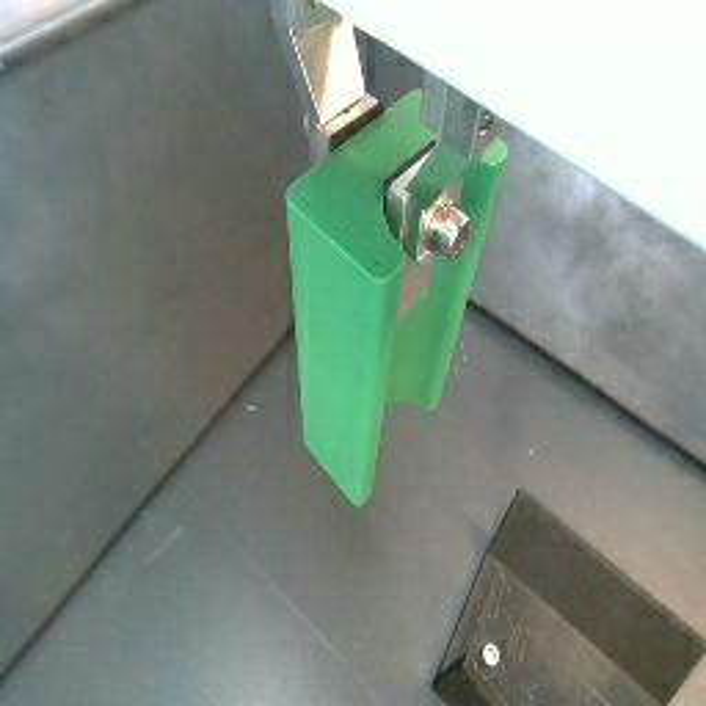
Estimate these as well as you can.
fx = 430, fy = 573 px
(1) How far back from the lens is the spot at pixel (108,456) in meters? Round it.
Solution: 0.29
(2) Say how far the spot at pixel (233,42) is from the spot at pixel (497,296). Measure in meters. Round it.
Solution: 0.27
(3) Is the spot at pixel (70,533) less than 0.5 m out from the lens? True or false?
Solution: True
